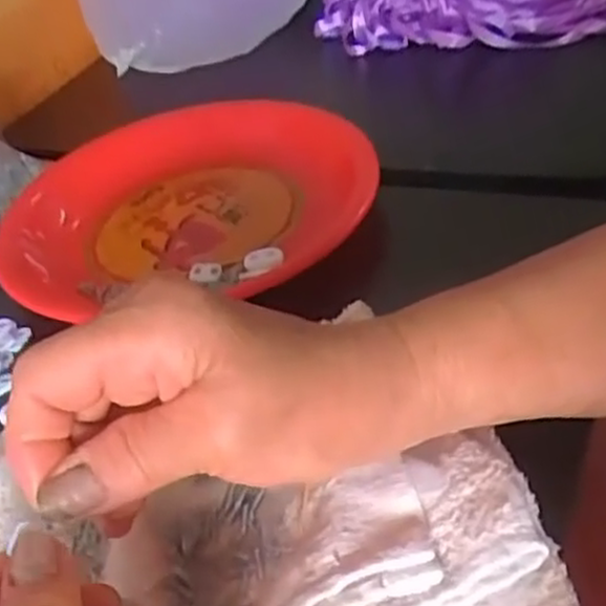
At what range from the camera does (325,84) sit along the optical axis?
0.688 metres

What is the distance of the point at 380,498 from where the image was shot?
292 millimetres

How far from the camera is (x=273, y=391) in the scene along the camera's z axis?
0.228 m

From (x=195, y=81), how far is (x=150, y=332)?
1.665ft

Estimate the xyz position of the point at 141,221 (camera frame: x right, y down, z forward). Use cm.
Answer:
(-10.3, -5.1, 51.5)

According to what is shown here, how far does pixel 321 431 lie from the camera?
0.237 metres

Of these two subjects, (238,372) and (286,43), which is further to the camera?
(286,43)

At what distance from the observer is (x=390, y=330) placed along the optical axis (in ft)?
0.881

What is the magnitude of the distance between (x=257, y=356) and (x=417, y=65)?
48.6 centimetres

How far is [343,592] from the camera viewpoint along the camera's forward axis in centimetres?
26.4

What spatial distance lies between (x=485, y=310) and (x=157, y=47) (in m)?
0.470

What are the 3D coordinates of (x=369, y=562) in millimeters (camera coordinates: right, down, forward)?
(22, 87, 268)

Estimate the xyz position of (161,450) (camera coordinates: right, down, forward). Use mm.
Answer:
(-41, 43, 232)

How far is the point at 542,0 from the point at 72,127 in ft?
1.264

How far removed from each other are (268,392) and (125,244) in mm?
295

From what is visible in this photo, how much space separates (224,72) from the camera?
27.61 inches

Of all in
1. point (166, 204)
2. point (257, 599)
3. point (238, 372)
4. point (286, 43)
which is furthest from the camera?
point (286, 43)

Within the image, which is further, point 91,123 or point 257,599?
point 91,123

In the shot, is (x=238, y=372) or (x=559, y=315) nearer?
(x=238, y=372)

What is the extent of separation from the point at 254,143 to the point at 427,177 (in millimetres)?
124

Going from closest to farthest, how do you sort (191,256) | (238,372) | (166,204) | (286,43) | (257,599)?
1. (238,372)
2. (257,599)
3. (191,256)
4. (166,204)
5. (286,43)

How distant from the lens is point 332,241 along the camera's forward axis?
433 millimetres

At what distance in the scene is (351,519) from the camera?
0.943ft
